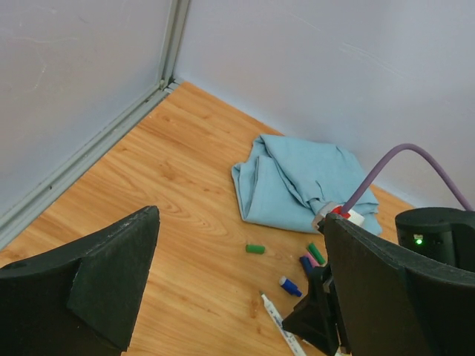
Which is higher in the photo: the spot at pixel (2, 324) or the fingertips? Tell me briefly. In the photo, the fingertips appear higher than the spot at pixel (2, 324).
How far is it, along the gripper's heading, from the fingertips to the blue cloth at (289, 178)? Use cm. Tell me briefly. Approx. 28.9 cm.
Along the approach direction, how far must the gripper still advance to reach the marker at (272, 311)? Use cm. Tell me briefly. Close to 4.4 cm.
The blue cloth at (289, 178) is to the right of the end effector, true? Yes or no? yes
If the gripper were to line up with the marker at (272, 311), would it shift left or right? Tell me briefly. For the marker at (272, 311), it's right.
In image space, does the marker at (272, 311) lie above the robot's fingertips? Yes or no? No.
